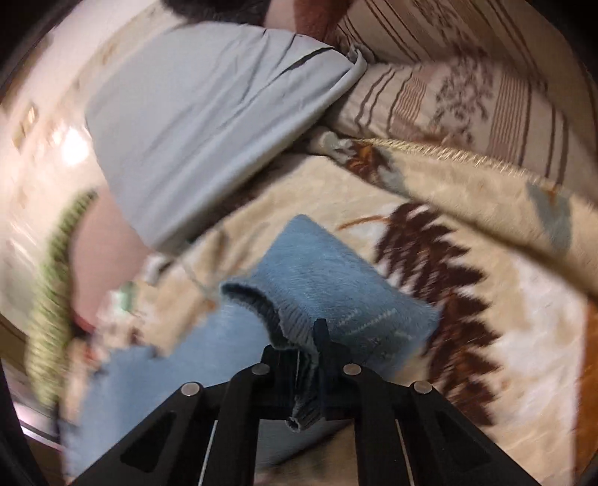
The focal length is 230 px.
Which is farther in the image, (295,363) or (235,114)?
(235,114)

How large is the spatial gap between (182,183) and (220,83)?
5.41 inches

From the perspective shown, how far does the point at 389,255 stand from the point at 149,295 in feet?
1.196

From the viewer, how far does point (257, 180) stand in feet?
0.862

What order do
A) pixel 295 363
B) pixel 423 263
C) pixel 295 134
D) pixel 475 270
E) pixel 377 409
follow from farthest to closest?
1. pixel 295 134
2. pixel 423 263
3. pixel 475 270
4. pixel 295 363
5. pixel 377 409

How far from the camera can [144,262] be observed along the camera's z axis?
0.387m

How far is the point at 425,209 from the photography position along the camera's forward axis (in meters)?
0.148

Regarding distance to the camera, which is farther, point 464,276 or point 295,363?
point 464,276

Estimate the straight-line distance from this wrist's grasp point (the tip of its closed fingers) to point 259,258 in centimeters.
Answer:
10.7

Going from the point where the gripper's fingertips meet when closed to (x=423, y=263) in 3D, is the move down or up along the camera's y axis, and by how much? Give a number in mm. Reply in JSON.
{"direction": "up", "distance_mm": 36}

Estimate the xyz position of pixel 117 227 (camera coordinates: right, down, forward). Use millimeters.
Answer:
(-375, -72, 348)

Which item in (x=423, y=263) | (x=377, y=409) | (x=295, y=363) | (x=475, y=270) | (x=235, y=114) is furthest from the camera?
(x=235, y=114)

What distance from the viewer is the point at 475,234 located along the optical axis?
119 millimetres

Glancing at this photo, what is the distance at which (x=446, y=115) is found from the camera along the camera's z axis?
0.439 ft

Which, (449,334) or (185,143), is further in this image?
(185,143)

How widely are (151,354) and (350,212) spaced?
27.2 cm

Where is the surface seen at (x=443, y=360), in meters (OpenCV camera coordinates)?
(0.076, 0.053, 0.100)

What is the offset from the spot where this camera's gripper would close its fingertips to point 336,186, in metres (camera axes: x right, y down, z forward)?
(0.030, -0.109, 0.080)

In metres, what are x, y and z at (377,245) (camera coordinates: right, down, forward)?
(0.053, -0.012, 0.158)

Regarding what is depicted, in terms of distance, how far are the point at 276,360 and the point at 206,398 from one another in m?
0.033

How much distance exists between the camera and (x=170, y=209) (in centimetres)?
22.2

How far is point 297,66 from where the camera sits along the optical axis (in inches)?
7.95

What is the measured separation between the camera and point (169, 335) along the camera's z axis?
0.239 m

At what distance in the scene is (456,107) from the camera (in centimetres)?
12.5

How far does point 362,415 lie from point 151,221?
0.895 ft

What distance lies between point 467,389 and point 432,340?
0.037m

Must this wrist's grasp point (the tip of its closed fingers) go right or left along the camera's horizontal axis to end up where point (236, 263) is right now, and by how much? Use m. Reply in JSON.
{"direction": "left", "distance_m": 0.071}
